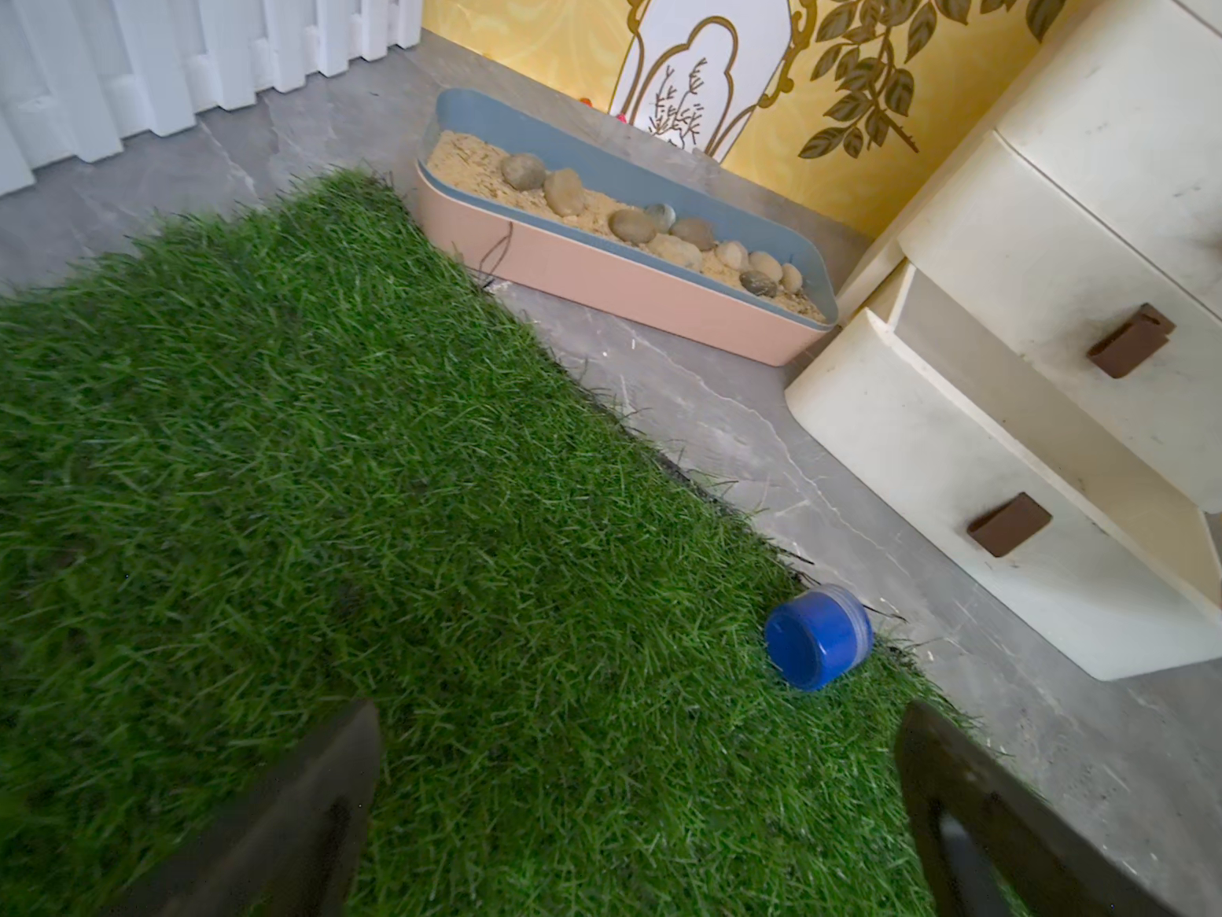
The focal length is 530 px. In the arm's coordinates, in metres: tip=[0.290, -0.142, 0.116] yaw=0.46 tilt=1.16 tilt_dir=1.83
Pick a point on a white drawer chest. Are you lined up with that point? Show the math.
White drawer chest: pixel (1078, 355)
Where the gripper would land, going straight down: (499, 783)
Offset right in the image ≈ 0.306 m
Offset up in the image ≈ 0.214 m
Image right, in the arm's axes = (cos(yaw), sin(yaw)) = (cos(0.46), sin(0.46)) = (0.896, 0.444)
Image up, in the arm's axes = (-sin(yaw), cos(yaw)) = (-0.444, 0.896)
Move = offset right × image right + offset up × image up = 0.306 × (0.896, 0.444) + 0.214 × (-0.444, 0.896) = (0.179, 0.328) m
Goal = tip + move = (0.290, -0.142) + (0.179, 0.328) = (0.469, 0.186) m
Distance to move = √(0.179² + 0.328²) = 0.374 m
Lined up (within 0.02 m)? 0.374 ≥ 0.02, so no
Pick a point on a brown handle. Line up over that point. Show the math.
Brown handle: pixel (1021, 518)
Where the gripper would land, going straight down: (499, 783)
Offset right in the image ≈ 0.261 m
Offset up in the image ≈ 0.122 m
Image right, in the arm's axes = (cos(yaw), sin(yaw)) = (cos(0.46), sin(0.46)) = (0.896, 0.444)
Image up, in the arm's axes = (-sin(yaw), cos(yaw)) = (-0.444, 0.896)
Move = offset right × image right + offset up × image up = 0.261 × (0.896, 0.444) + 0.122 × (-0.444, 0.896) = (0.180, 0.225) m
Goal = tip + move = (0.290, -0.142) + (0.180, 0.225) = (0.470, 0.083) m
Distance to move = √(0.180² + 0.225²) = 0.288 m
Lined up already (within 0.02 m)? 0.288 ≥ 0.02, so no
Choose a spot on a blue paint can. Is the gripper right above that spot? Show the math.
Blue paint can: pixel (816, 627)
Where the gripper would land, going straight down: (499, 783)
Offset right in the image ≈ 0.115 m
Offset up in the image ≈ 0.052 m
Image right, in the arm's axes = (cos(yaw), sin(yaw)) = (cos(0.46), sin(0.46)) = (0.896, 0.444)
Image up, in the arm's axes = (-sin(yaw), cos(yaw)) = (-0.444, 0.896)
Move = offset right × image right + offset up × image up = 0.115 × (0.896, 0.444) + 0.052 × (-0.444, 0.896) = (0.080, 0.098) m
Goal = tip + move = (0.290, -0.142) + (0.080, 0.098) = (0.370, -0.044) m
Distance to move = √(0.080² + 0.098²) = 0.127 m
Lined up (within 0.02 m)? 0.127 ≥ 0.02, so no
